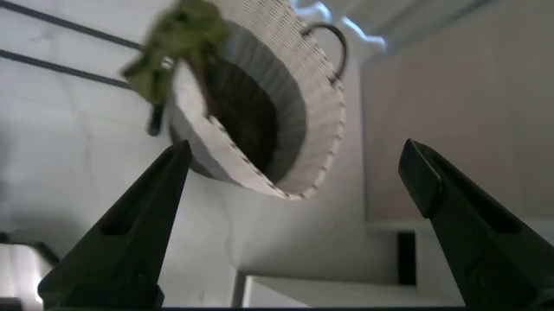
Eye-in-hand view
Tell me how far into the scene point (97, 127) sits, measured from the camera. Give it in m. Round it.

0.82 meters

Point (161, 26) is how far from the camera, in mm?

479 millimeters

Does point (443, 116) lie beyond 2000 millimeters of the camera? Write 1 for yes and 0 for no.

0

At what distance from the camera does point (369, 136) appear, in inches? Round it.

51 inches

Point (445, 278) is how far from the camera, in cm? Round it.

104 centimeters

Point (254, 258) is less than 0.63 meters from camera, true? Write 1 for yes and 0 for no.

0

